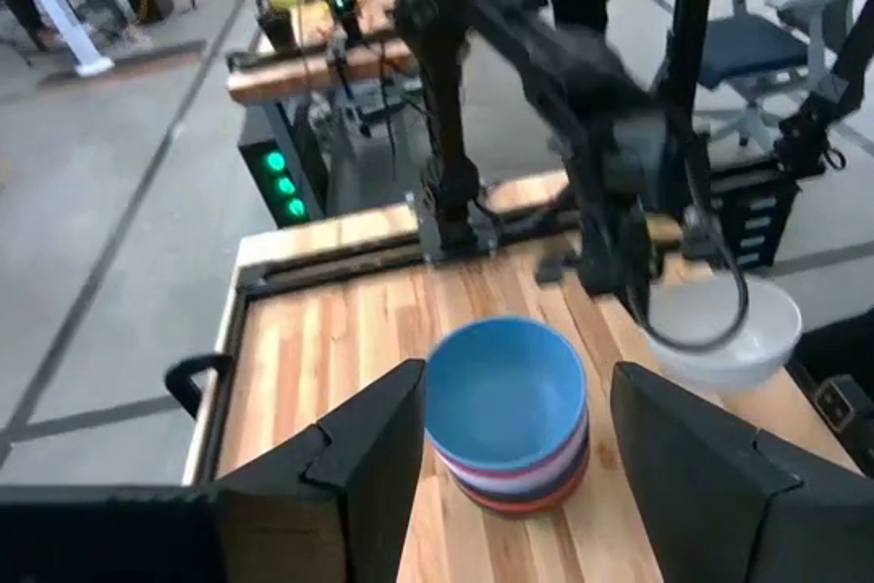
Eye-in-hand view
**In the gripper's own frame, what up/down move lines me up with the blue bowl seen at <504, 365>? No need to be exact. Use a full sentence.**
The gripper's vertical error to the blue bowl seen at <504, 365>, expressed in its own frame, is 18 centimeters down.

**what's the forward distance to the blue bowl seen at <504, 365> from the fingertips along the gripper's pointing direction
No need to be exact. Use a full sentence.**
For the fingertips to be even with the blue bowl seen at <504, 365>, the arm must advance 36 centimeters.

